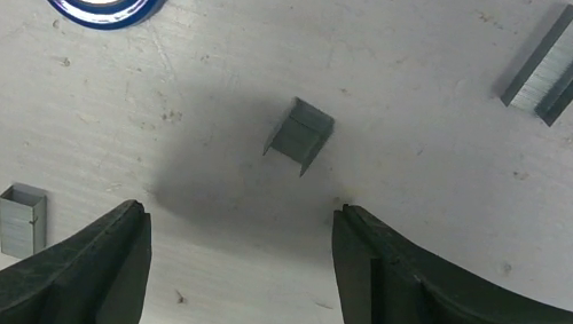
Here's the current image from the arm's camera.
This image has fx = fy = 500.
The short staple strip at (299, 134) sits 140mm from the camera.
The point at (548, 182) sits 141mm from the camera.
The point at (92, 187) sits 157mm from the camera.
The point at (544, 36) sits 123mm from the camera.
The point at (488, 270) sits 157mm from the camera.
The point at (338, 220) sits 143mm from the camera.
